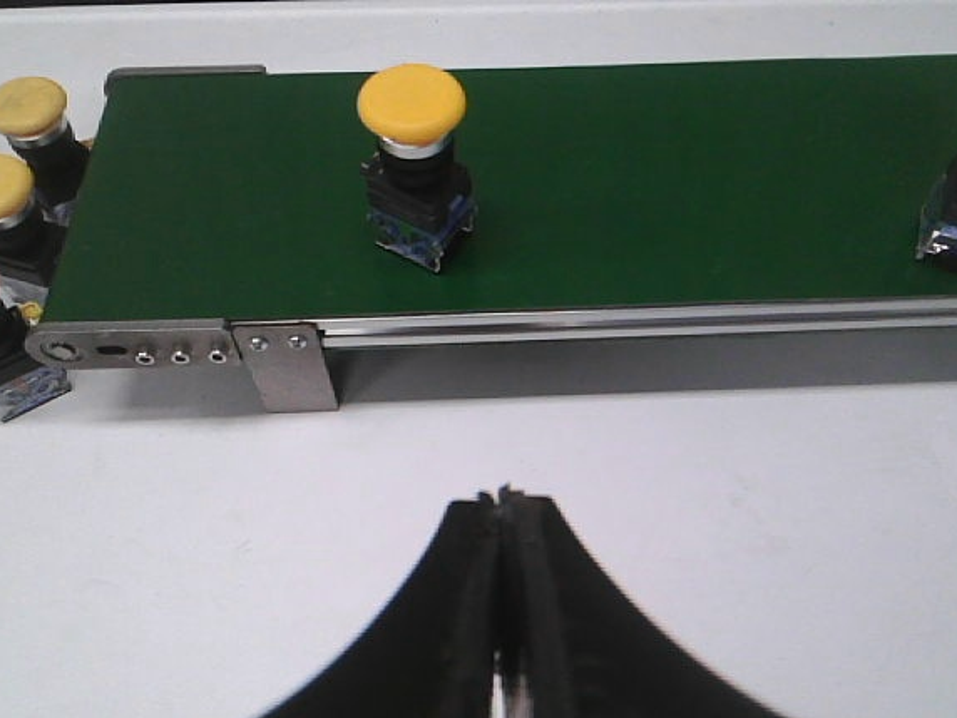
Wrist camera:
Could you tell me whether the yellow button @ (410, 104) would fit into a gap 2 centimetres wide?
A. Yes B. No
B
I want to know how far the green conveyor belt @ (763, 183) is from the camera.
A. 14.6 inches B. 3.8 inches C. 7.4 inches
A
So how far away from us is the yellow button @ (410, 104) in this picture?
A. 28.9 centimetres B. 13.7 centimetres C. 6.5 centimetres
A
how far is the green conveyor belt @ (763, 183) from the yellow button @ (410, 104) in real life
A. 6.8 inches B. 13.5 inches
A
